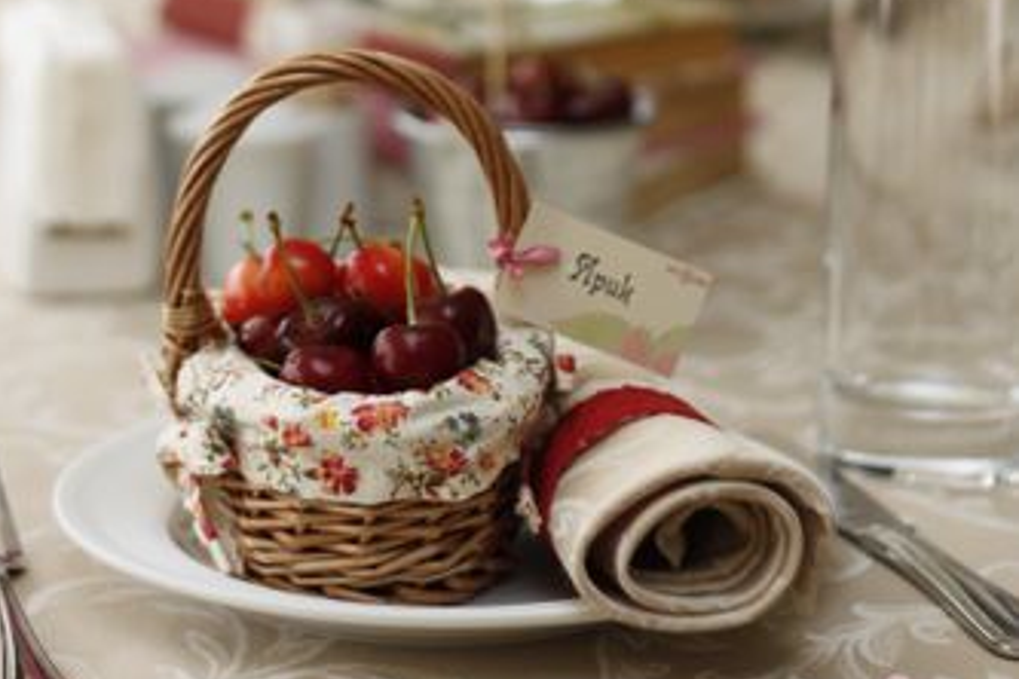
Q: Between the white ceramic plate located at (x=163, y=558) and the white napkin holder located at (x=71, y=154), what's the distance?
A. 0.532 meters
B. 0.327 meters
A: B.
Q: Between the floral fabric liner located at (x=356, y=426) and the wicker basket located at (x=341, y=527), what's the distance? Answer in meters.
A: 0.031 meters
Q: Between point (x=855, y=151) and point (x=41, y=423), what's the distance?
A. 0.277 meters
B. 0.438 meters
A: A.
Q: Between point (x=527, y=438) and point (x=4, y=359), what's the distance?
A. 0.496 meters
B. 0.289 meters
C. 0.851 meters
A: B.
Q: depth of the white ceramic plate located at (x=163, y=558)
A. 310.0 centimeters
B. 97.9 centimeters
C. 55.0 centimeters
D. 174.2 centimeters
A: B.
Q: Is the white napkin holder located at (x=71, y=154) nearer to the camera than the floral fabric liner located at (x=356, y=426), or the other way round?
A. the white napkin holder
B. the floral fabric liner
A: B.
